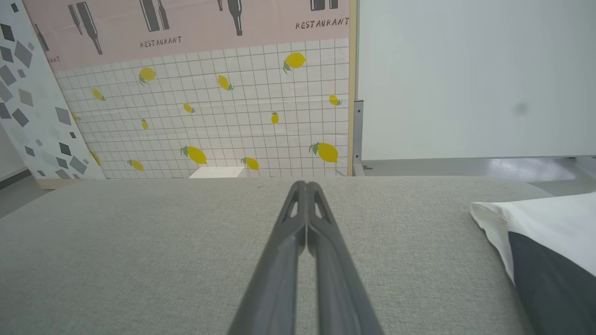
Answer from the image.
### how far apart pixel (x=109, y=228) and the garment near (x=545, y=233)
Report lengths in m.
approx. 0.550 meters

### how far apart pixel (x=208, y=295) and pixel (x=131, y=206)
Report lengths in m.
approx. 0.259 meters

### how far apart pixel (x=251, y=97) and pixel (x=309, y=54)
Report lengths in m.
approx. 0.254 meters

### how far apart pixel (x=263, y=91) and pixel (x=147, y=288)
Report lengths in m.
approx. 0.702 meters

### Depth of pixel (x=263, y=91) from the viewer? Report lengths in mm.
approx. 819 millimeters

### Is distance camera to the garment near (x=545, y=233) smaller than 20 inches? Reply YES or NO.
YES

